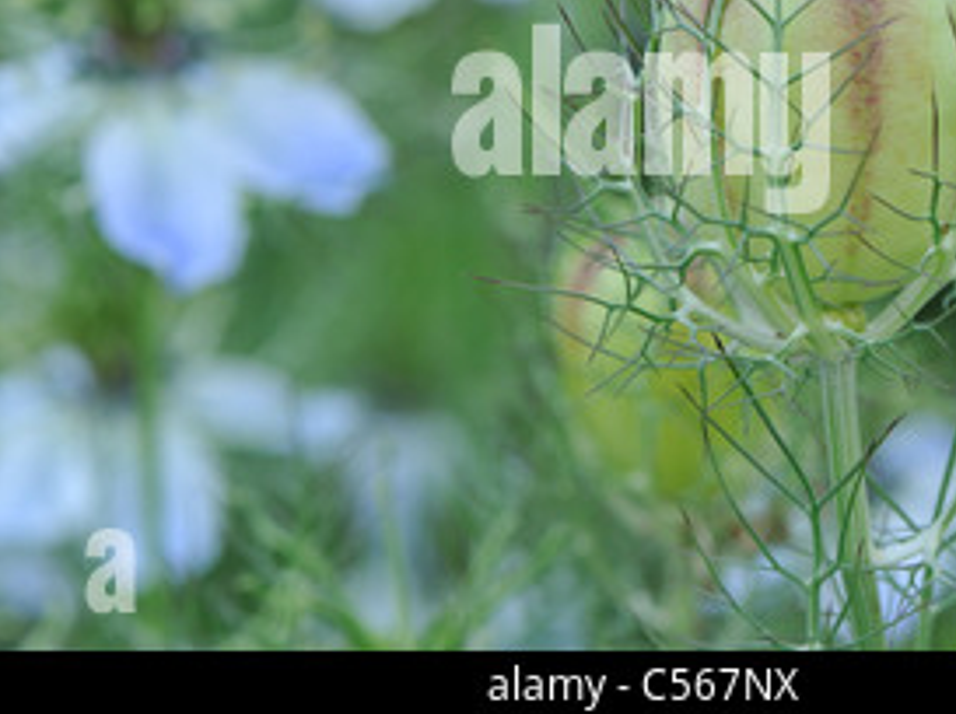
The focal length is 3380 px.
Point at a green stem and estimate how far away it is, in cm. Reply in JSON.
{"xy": [842, 460], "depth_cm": 20.5}
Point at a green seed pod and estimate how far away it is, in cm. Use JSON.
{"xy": [835, 29], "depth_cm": 19.5}
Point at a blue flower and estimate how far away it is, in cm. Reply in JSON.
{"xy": [159, 148], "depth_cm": 28.3}
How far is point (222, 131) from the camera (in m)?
0.288
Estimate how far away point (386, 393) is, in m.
0.353
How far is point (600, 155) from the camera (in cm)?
21.3
